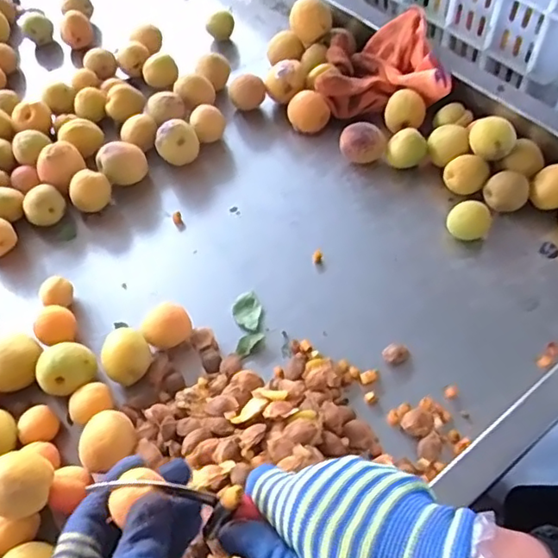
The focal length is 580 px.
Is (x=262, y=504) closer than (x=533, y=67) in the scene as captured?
Yes

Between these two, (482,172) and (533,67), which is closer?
(482,172)

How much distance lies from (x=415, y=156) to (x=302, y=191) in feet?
0.401

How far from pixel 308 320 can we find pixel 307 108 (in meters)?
0.260

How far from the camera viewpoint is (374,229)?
0.591m

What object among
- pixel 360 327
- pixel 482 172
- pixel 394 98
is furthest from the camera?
pixel 394 98

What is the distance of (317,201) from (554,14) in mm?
310

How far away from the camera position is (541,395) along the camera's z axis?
43.4 centimetres

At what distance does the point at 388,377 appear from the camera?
500 mm

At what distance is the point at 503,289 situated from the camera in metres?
0.545

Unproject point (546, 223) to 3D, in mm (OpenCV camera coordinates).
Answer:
(257, -53, 576)

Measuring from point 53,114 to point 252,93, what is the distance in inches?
9.29

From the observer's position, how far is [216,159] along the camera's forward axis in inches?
26.95

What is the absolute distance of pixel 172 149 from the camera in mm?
622

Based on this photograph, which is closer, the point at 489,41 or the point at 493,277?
the point at 493,277

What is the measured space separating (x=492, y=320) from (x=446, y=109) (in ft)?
0.799

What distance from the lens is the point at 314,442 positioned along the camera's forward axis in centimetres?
43.7

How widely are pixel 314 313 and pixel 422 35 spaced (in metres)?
0.337

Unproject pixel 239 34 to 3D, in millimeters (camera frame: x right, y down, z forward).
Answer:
(-61, -373, 892)

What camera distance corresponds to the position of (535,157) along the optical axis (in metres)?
0.578

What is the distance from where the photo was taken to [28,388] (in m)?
0.485

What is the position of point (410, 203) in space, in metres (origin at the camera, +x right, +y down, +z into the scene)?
(0.136, -0.078, 0.614)

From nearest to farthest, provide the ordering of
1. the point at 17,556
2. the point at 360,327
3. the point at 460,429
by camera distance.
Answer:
1. the point at 17,556
2. the point at 460,429
3. the point at 360,327
